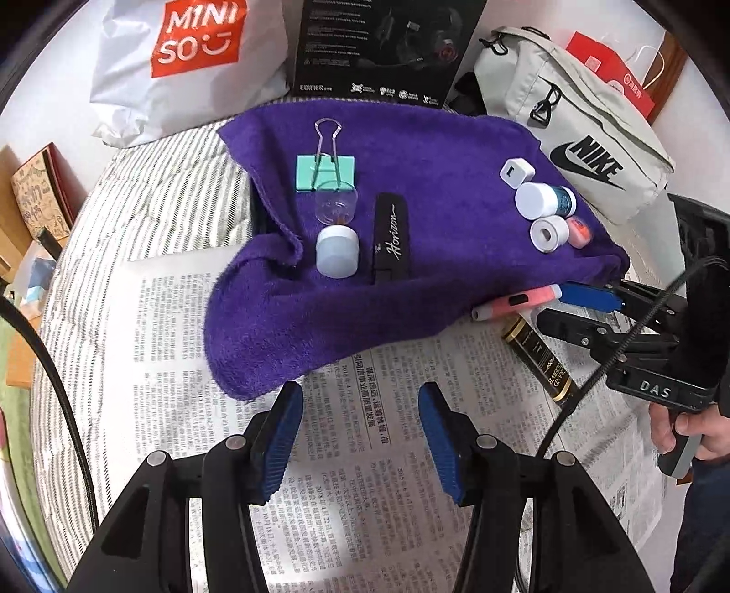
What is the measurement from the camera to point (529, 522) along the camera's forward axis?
0.108 m

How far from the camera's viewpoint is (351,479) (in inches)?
4.61

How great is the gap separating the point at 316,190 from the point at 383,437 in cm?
16.4

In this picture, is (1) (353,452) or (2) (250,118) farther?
(2) (250,118)

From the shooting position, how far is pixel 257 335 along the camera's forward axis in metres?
0.108

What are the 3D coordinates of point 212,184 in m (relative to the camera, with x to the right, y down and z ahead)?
(-0.118, -0.106, 0.184)

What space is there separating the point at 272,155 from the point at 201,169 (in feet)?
0.255

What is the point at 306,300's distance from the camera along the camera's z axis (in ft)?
0.370

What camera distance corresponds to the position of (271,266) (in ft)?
0.393

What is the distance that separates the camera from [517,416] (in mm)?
144

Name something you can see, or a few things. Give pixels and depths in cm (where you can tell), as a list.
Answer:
- black-and-gold tube (539, 356): 15.3 cm
- clear cap (336, 206)
- black headset box (384, 46)
- grey Nike bag (580, 137)
- small white plug (518, 173): 22.8 cm
- Miniso bag (192, 60)

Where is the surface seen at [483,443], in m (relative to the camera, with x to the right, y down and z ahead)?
(0.038, 0.039, 0.074)

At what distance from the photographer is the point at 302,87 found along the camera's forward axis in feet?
0.840

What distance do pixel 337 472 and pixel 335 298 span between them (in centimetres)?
8.1

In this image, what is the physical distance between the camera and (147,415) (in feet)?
0.354

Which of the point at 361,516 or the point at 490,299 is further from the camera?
the point at 490,299

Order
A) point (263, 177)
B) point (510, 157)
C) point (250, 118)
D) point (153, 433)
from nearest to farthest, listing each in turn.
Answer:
point (153, 433) < point (263, 177) < point (250, 118) < point (510, 157)

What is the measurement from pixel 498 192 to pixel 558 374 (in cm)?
18.1
